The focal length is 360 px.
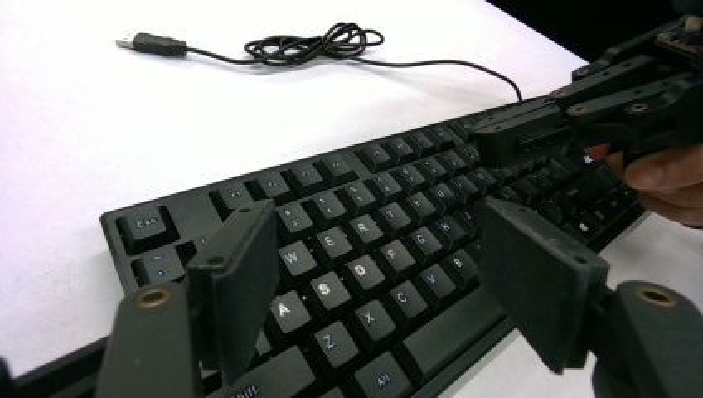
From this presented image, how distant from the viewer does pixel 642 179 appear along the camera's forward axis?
17.6 cm

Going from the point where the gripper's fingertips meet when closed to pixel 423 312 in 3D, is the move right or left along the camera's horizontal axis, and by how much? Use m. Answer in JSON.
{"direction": "right", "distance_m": 0.021}

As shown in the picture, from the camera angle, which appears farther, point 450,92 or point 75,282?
point 450,92

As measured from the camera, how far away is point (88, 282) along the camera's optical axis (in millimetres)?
145

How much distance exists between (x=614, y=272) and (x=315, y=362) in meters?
0.206

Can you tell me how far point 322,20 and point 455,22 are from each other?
202mm

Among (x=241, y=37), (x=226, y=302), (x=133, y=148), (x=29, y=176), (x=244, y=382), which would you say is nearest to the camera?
(x=226, y=302)

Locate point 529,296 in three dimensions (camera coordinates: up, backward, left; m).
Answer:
(-0.022, -0.081, -0.040)

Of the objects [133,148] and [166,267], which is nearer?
[166,267]

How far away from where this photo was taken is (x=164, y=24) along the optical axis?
11.53 inches

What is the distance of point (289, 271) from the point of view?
14.8cm

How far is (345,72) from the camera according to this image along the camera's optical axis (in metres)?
0.314

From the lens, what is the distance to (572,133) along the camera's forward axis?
0.174m

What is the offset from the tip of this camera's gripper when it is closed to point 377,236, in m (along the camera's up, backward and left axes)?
(-0.010, -0.057, -0.003)

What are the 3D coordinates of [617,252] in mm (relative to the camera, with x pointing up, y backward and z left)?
(-36, -243, -181)

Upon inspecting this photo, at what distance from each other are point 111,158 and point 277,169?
8.9 centimetres

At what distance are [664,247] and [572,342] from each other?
0.264 metres

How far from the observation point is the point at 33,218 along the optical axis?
15.7 cm

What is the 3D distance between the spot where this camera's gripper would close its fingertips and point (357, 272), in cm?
4.9

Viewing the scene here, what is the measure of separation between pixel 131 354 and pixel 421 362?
0.364 feet

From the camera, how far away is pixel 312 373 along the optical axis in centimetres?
12.5

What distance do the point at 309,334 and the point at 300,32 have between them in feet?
0.969

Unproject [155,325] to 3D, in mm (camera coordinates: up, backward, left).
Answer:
(-21, -60, 33)

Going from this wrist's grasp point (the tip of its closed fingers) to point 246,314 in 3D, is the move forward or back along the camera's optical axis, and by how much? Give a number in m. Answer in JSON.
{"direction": "back", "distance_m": 0.035}

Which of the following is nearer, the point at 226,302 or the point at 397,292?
the point at 226,302

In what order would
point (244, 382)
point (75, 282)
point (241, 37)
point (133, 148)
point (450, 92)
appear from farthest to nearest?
point (450, 92)
point (241, 37)
point (133, 148)
point (75, 282)
point (244, 382)

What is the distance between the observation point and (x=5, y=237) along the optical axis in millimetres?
148
